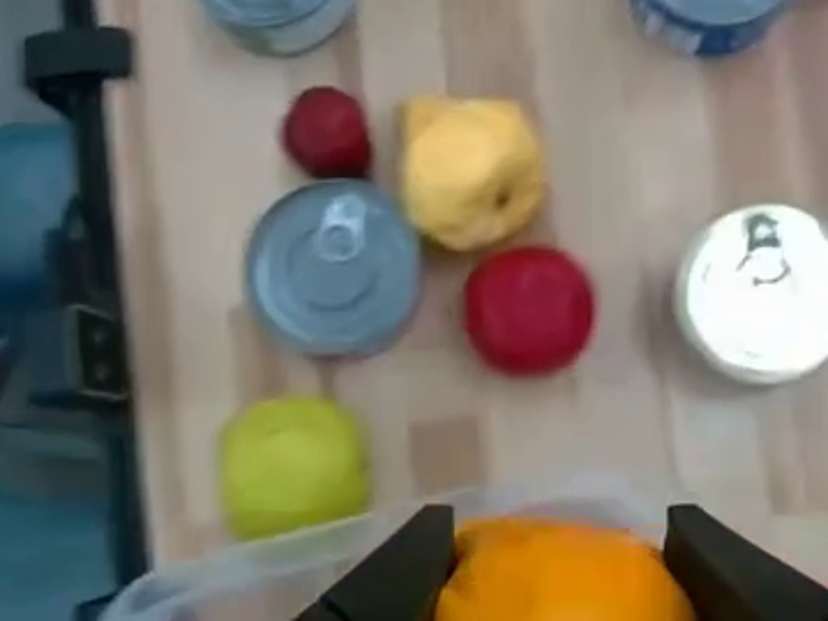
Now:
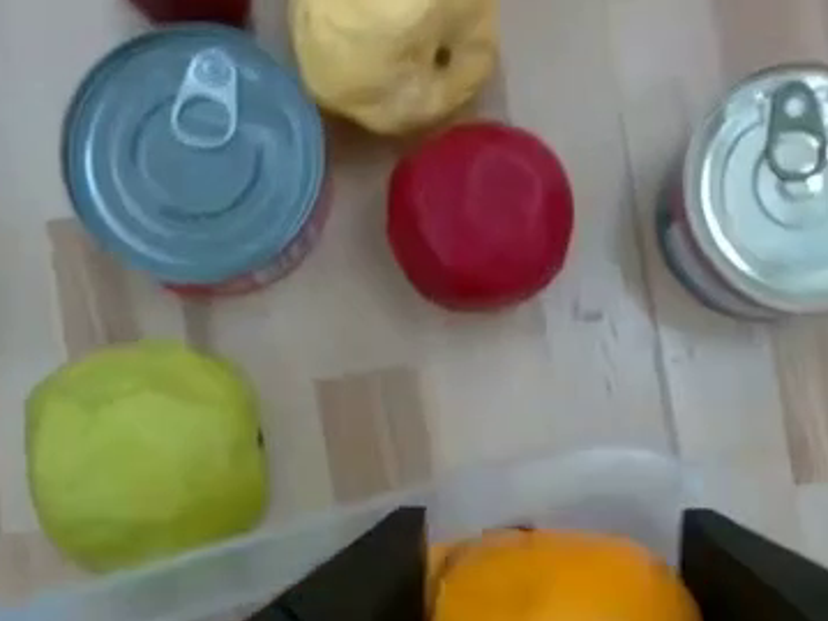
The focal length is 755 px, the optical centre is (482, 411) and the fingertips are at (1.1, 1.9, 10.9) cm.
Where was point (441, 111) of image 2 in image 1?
[503, 234]
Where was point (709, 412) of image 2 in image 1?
[704, 454]
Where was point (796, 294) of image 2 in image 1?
[769, 368]
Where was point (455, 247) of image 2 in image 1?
[507, 333]
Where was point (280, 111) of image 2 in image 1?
[390, 237]
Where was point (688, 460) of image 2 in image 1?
[687, 490]
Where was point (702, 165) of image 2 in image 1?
[690, 274]
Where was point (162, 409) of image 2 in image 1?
[304, 442]
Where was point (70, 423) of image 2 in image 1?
[248, 447]
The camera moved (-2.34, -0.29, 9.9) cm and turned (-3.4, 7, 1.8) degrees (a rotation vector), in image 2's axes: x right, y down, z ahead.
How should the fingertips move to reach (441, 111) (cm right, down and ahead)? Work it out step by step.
In image 1: (503, 234)
Lens distortion: small
Without the rotation = (503, 234) rotated by (3.4, -7, -1.8) degrees = (404, 186)
Shift in y = 186 − 111 = 75 px
Pixels from centre = 186 − 411 = -225 px
Depth = (focal length × move down − pixels from centre × move ahead) / shift = (755 × (-0.29) − (-225) × 9.9) / 75 = (-218.95 − (-2227.5)) / 75 = 2008.55 / 75 = 26.8 cm
Right of the camera = (x − centre x) × depth / focal length = (441 − 482) × 26.8 / 755 = -1.5 cm
Down from the camera = (y − centre y) × depth / focal length = (111 − 411) × 26.8 / 755 = -10.6 cm
Offset = (right, down, depth) − fingertips = (-1.5, -10.6, 26.8) − (1.1, 1.9, 10.9) = (-2.6, -12.5, 15.9) cm
Between the fingers? no
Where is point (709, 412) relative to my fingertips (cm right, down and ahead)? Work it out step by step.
In image 1: (704, 454)
Lens distortion: small
Without the rotation = (704, 454) rotated by (3.4, -7, -1.8) degrees = (607, 403)
Shift in x = 607 − 709 = -102 px
Pixels from centre = 607 − 482 = 125 px
Depth = (focal length × move right − pixels from centre × move ahead) / shift = (755 × (-2.34) − 125 × 9.9) / (-102) = (-1766.7 − 1237.5) / (-102) = -3004.2 / (-102) = 29.5 cm
Right of the camera = (x − centre x) × depth / focal length = (709 − 482) × 29.5 / 755 = 8.9 cm
Down from the camera = (y − centre y) × depth / focal length = (412 − 411) × 29.5 / 755 = 0.0 cm
Offset = (right, down, depth) − fingertips = (8.9, 0.0, 29.5) − (1.1, 1.9, 10.9) = (7.8, -1.9, 18.6) cm
Between the fingers? no
